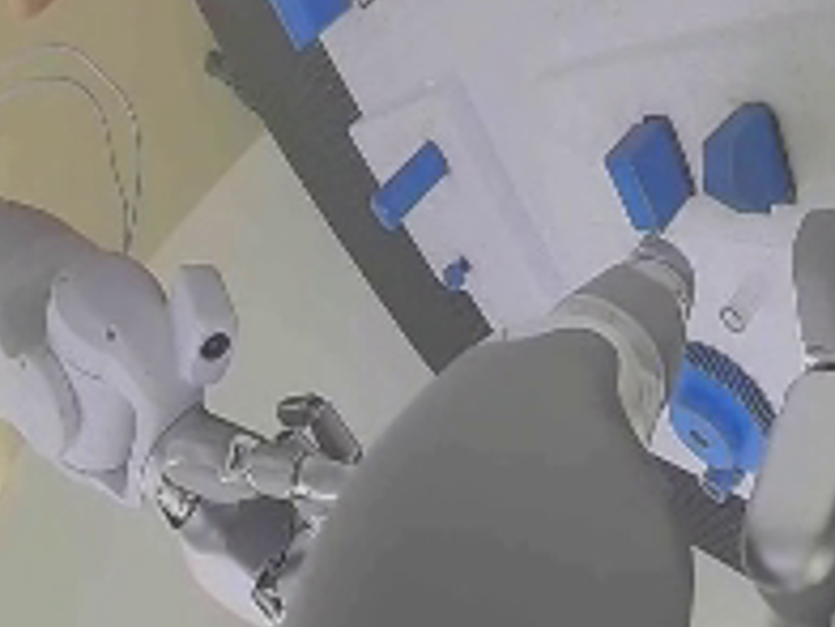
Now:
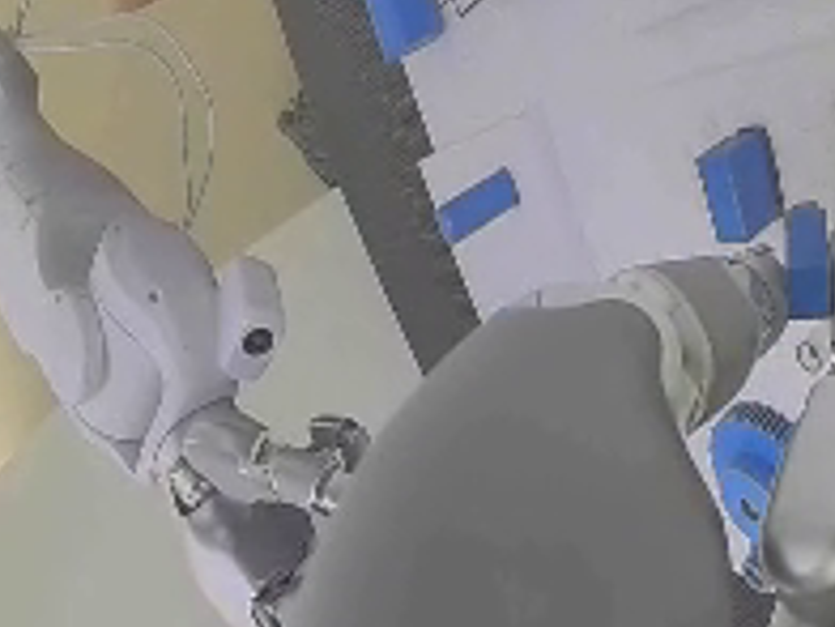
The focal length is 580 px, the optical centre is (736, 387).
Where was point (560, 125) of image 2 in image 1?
[476, 100]
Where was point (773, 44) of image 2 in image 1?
[665, 38]
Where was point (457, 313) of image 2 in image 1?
[411, 267]
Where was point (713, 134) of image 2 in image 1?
[621, 120]
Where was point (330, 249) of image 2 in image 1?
[275, 192]
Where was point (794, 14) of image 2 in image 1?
[682, 11]
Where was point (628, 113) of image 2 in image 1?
[538, 93]
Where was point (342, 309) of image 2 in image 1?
[296, 248]
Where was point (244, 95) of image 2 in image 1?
[167, 51]
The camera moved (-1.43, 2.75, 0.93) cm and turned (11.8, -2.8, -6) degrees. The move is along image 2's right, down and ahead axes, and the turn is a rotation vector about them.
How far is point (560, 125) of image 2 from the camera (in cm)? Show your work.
Same point in image 1: (476, 100)
Lens distortion: too large to triangulate
Depth ≈ 21.7 cm
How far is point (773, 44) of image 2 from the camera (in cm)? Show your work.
Same point in image 1: (665, 38)
Lens distortion: too large to triangulate
Depth ≈ 13.7 cm
